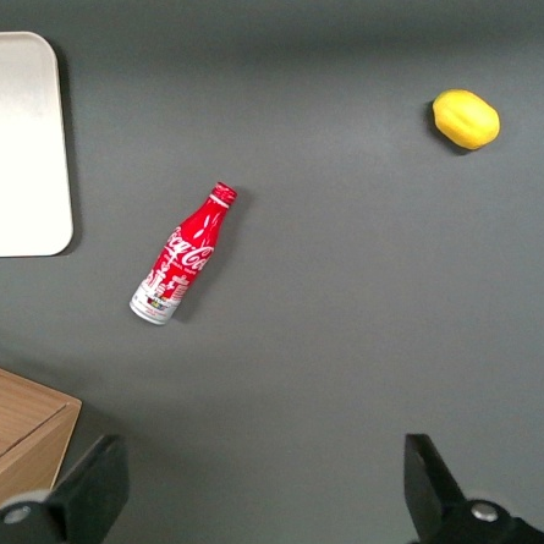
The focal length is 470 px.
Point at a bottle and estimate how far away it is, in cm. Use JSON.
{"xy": [191, 243], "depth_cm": 55.7}
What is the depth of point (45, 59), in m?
0.568
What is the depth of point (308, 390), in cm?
62.6
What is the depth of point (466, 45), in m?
0.567
